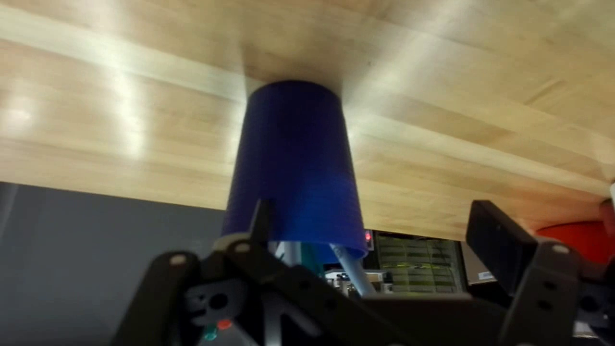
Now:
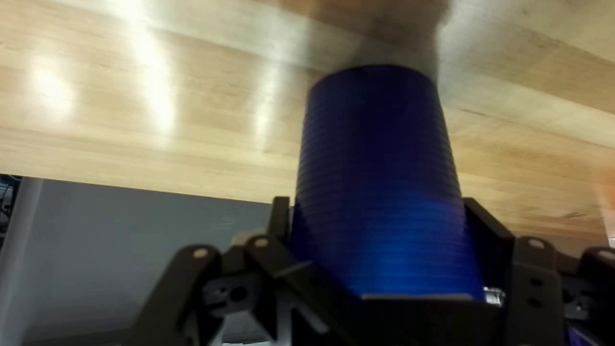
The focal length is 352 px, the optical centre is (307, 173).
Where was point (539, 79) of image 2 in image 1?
[403, 115]
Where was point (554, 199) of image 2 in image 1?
[460, 206]
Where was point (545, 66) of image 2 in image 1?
[402, 107]
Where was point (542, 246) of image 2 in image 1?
on the gripper
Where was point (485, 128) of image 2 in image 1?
[383, 147]
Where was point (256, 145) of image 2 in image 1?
[218, 157]
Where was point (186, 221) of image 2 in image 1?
[152, 238]
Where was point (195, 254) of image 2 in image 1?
on the gripper
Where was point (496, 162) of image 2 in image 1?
[402, 173]
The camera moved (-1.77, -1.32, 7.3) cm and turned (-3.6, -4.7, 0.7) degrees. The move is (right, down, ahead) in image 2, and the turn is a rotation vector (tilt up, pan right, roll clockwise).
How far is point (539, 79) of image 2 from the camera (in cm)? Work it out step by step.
Match in image 1: (403, 115)
Lens distortion: small
With the camera's turn undone = (403, 115) rotated by (3.6, 4.7, -0.7) degrees = (435, 89)
Parallax in x = 435 - 539 = -104 px
Pixels from centre = 435 - 307 = 128 px
Depth = (focal length * move right - pixels from centre * move ahead) / parallax = (352 * (-1.77) - 128 * 7.3) / (-104) = (-623.04 - 934.4) / (-104) = -1557.44 / (-104) = 15.0 cm
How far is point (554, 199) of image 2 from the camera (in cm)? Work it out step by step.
Match in image 1: (460, 206)
Lens distortion: small
With the camera's turn undone = (460, 206) rotated by (3.6, 4.7, -0.7) degrees = (495, 183)
Parallax in x = 495 - 554 = -59 px
Pixels from centre = 495 - 307 = 188 px
Depth = (focal length * move right - pixels from centre * move ahead) / parallax = (352 * (-1.77) - 188 * 7.3) / (-59) = (-623.04 - 1372.4) / (-59) = -1995.44 / (-59) = 33.8 cm
